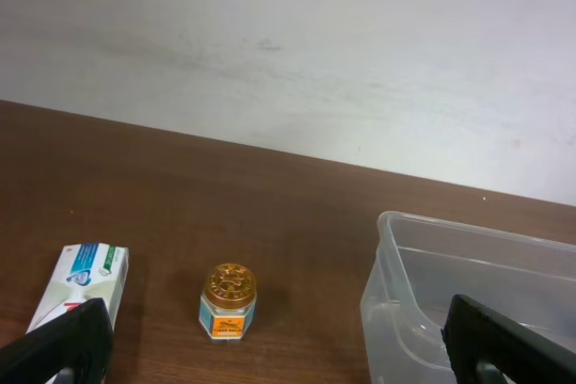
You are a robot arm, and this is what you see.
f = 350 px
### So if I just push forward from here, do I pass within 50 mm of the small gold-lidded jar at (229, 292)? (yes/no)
no

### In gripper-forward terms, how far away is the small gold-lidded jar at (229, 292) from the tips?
0.126 m

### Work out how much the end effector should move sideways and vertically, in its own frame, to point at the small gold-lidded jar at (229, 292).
left: 0.038 m; down: 0.106 m

